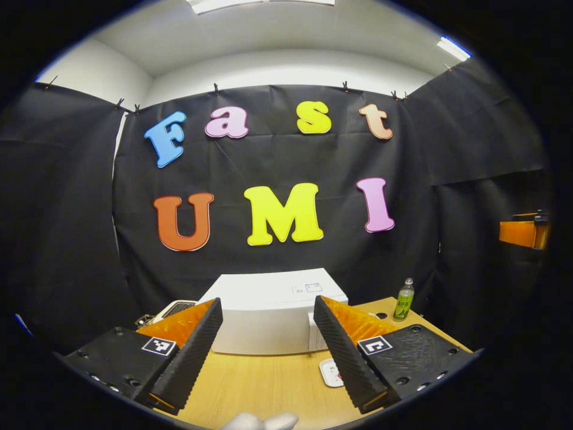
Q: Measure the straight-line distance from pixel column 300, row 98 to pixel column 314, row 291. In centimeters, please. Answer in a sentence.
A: My estimate is 103.1 centimeters.
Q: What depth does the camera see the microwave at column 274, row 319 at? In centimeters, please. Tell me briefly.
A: Looks like 40.1 centimeters.
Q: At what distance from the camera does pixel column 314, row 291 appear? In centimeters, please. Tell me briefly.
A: Looks like 47.9 centimeters.
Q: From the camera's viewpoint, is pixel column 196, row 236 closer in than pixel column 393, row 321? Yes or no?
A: No
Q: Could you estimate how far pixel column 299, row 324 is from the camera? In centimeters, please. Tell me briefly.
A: Looks like 40.7 centimeters.
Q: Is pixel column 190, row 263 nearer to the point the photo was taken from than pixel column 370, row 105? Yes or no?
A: Yes
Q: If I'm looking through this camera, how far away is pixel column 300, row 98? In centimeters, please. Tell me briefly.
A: Somewhere near 86.4 centimeters.
